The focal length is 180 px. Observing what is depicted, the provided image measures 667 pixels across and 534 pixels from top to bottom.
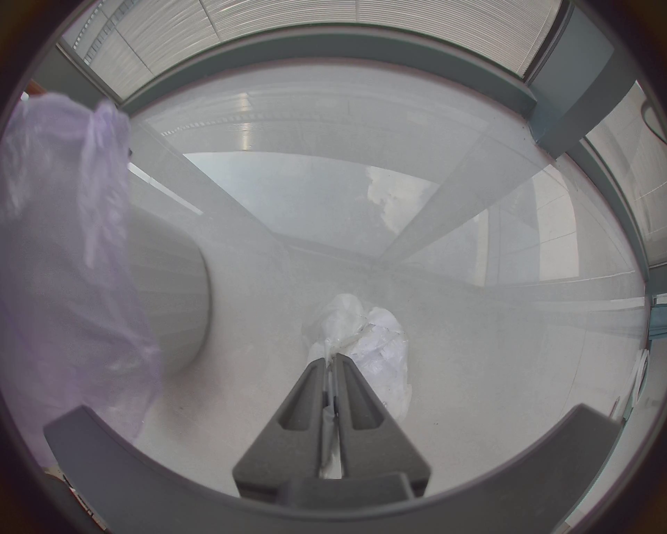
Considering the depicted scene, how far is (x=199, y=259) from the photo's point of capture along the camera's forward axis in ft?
0.526

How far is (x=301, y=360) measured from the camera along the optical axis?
0.447 feet
